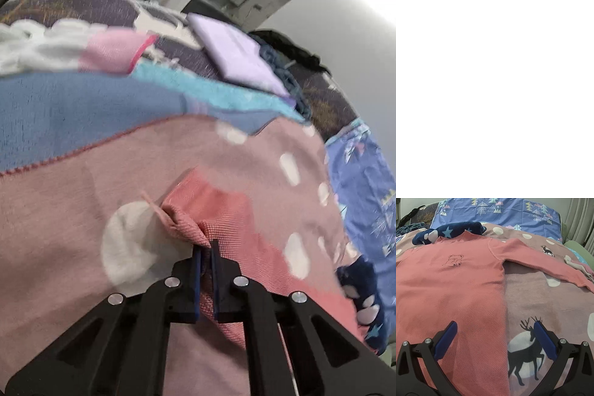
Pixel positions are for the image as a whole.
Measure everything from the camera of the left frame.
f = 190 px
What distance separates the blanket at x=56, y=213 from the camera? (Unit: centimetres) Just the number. 7.7
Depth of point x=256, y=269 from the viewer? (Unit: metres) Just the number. 0.147
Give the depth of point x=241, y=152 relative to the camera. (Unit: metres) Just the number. 0.218
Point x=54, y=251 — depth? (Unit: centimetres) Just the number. 6.9
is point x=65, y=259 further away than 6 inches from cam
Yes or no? No
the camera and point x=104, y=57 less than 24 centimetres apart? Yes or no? Yes
